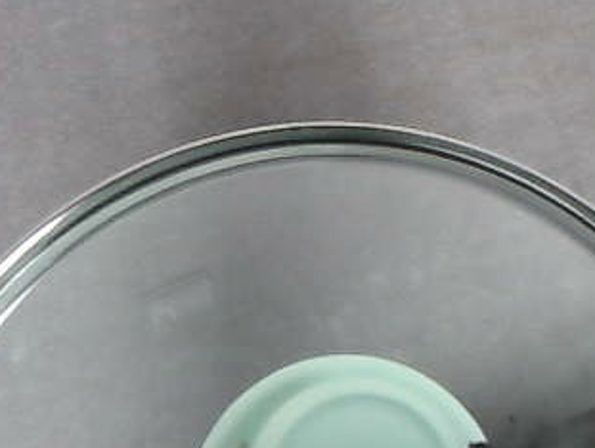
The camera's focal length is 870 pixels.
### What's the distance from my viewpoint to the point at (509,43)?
Looks like 453mm.

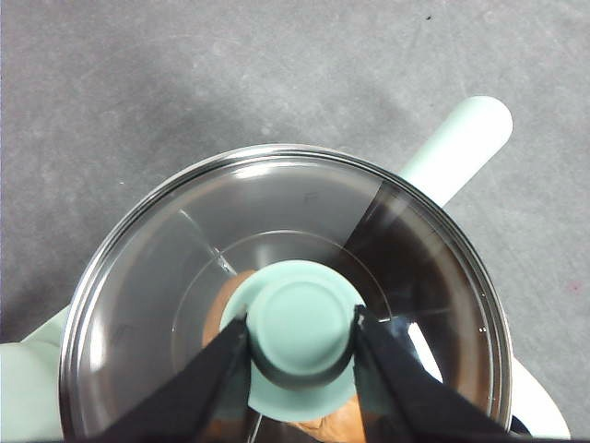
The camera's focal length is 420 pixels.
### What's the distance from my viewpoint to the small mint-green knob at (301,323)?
Looks like 109mm.

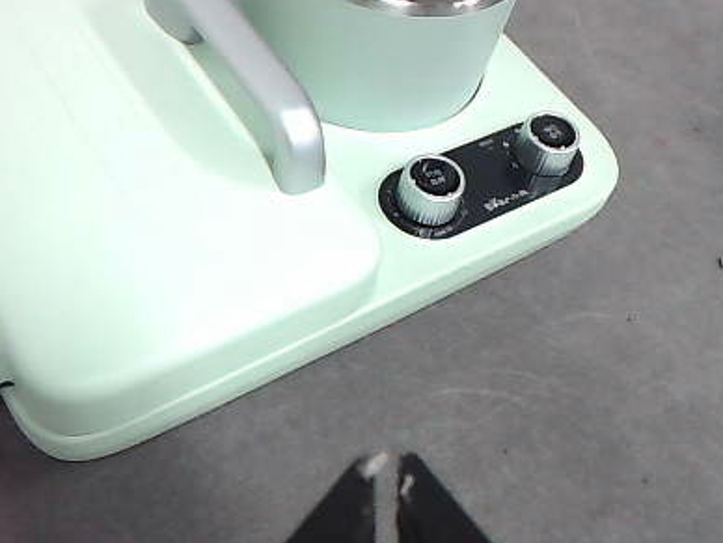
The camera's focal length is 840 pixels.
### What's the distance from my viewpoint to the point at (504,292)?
Looks like 494mm.

